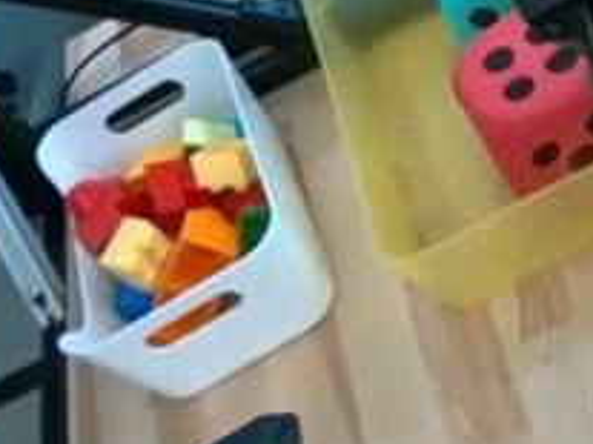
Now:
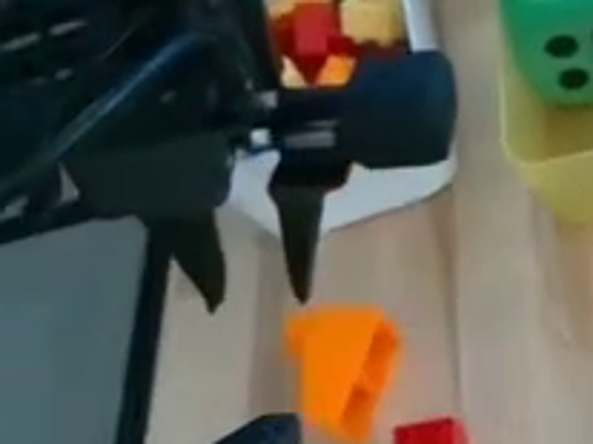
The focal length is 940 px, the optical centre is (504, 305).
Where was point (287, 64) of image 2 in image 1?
[142, 230]
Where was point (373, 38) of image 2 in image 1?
[229, 184]
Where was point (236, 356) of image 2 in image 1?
out of view
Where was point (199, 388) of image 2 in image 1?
out of view
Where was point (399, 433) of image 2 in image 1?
out of view
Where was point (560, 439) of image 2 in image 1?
out of view
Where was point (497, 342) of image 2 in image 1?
out of view
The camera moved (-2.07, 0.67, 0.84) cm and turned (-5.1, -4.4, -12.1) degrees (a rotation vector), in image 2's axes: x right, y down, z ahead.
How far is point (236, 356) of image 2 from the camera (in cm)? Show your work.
In image 1: out of view, so can't triangulate
Estimated depth ≈ 52.7 cm
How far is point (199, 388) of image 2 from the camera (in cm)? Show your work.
In image 1: out of view, so can't triangulate
Estimated depth ≈ 52.5 cm
